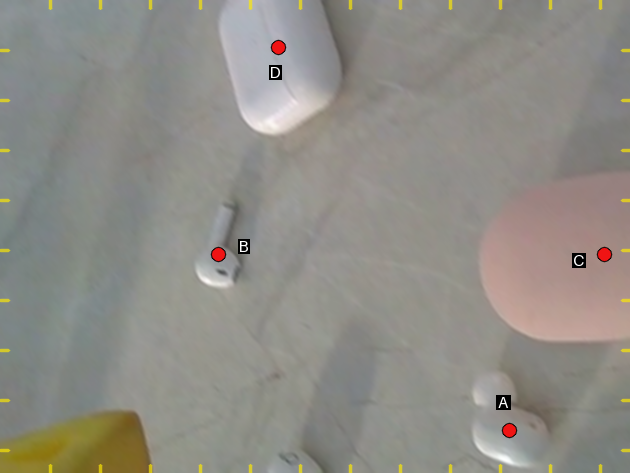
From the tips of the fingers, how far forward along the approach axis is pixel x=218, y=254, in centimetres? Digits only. 17.2
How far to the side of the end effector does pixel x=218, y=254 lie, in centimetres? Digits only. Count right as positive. -7.1
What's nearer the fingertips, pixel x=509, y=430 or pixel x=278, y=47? pixel x=509, y=430
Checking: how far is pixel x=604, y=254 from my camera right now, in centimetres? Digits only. 17.6
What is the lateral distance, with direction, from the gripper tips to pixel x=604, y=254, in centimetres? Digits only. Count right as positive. 4.7
